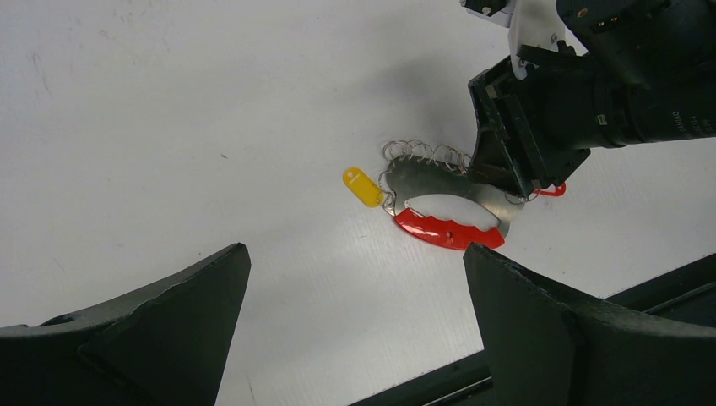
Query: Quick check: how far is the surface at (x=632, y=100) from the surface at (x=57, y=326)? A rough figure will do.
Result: 25 cm
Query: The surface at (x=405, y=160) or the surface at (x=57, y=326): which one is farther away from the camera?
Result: the surface at (x=405, y=160)
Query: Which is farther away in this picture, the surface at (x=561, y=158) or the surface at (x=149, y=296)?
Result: the surface at (x=561, y=158)
